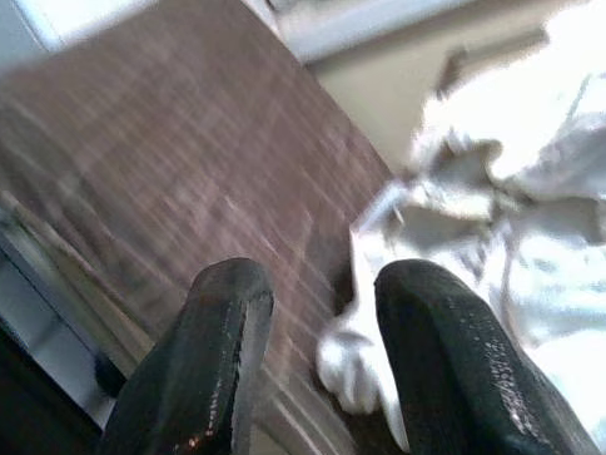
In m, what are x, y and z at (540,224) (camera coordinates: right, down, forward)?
(0.138, -0.001, 0.302)

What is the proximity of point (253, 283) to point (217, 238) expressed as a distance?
278 mm

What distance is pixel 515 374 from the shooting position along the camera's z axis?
0.063 metres

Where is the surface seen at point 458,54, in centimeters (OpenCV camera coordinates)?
(15.9, -17.7, 52.9)

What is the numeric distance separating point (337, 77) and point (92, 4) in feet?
0.871

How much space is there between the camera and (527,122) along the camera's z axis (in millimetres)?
328

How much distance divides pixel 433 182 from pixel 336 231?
5.23 inches

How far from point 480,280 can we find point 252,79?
11.51 inches

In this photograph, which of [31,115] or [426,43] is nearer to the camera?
[31,115]

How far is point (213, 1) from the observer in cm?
49.6

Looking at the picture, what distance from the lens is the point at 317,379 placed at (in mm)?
375

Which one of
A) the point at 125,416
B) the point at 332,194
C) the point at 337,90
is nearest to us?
the point at 125,416

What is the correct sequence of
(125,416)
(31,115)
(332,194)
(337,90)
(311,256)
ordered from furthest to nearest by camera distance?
(337,90) > (332,194) > (311,256) > (31,115) > (125,416)

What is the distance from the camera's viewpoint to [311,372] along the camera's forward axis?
37.4 centimetres

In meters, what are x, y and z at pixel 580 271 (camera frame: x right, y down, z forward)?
(0.142, 0.023, 0.265)

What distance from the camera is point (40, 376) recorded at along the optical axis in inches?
20.85

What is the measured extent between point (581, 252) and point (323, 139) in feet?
0.989

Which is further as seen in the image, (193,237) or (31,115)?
(193,237)

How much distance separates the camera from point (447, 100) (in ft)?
1.191

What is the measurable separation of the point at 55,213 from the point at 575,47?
350 millimetres

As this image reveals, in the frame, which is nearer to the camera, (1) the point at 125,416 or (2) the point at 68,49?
(1) the point at 125,416

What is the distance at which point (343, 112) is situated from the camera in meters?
0.599

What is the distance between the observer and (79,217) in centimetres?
29.5
